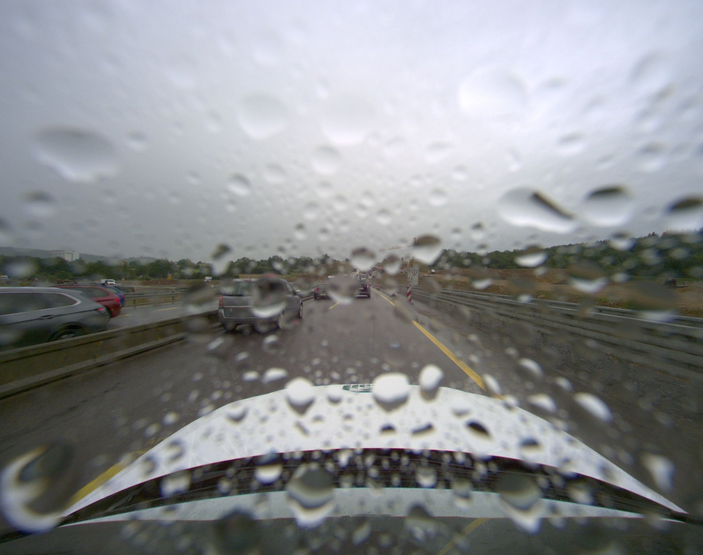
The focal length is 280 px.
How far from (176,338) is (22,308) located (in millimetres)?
2657

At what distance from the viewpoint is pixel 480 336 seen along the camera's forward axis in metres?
7.39

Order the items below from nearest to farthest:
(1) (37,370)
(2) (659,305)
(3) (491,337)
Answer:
(1) (37,370)
(3) (491,337)
(2) (659,305)

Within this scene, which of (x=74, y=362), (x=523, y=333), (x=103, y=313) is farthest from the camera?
(x=523, y=333)

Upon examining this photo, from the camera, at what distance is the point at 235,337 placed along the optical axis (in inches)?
293

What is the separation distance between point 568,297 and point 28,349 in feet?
70.0

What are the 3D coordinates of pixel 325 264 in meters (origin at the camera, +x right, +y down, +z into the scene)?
(-2.09, -1.05, 22.63)

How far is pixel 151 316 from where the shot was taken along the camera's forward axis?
6.68m

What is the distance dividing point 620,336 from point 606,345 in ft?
1.01

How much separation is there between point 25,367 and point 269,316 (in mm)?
4277

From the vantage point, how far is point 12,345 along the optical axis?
386cm

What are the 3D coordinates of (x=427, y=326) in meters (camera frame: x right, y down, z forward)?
(4.81, 3.01, 17.43)

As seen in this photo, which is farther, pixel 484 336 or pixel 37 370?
pixel 484 336

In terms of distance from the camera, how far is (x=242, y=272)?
761cm

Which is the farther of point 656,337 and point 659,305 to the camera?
point 659,305

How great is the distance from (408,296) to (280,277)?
38.3 ft

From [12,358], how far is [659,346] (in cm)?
863

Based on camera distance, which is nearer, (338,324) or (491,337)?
(491,337)

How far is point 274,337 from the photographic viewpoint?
7.58 m

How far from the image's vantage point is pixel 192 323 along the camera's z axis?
8050 mm

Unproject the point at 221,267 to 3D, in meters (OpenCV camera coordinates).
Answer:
(-3.51, -0.27, 7.72)

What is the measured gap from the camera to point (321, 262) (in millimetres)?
22839

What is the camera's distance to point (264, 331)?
300 inches
